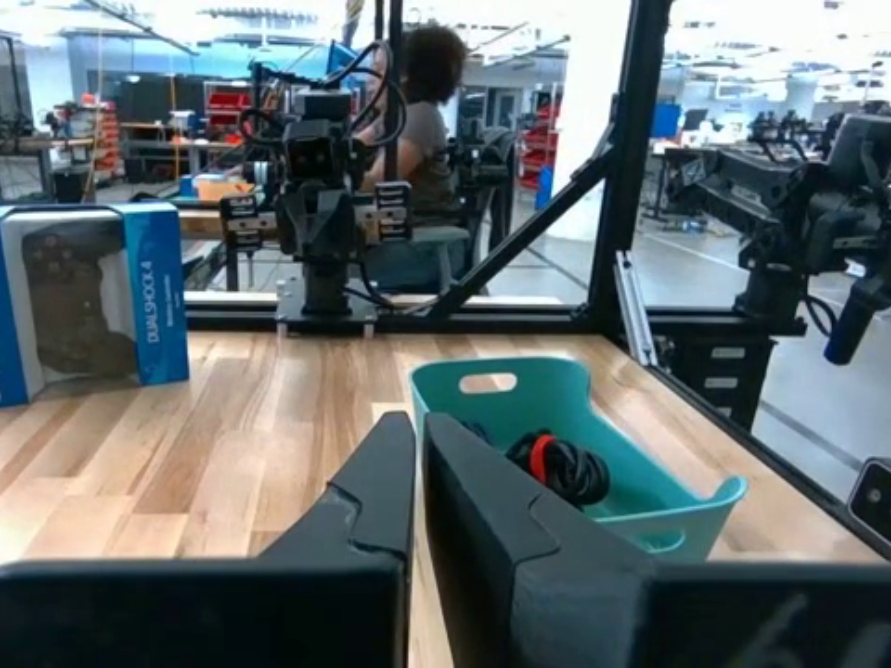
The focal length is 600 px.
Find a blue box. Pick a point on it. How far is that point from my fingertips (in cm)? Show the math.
Where the fingertips would meet: at (432, 443), depth ≈ 11.0 cm
Blue box: at (69, 269), depth ≈ 52.7 cm
Ahead = object depth - fingertip depth = 52.7 - 11.0 = 41.7 cm
Right of the fingertips ≈ -28.1 cm
Down from the fingertips ≈ -7.9 cm
Straight-line distance = √(ahead² + right² + down²) = √(41.7² + (-28.1)² + (-7.9)²) = 50.9 cm
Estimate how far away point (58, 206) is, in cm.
52.9
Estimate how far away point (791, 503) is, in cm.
43.0
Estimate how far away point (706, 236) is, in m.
4.893
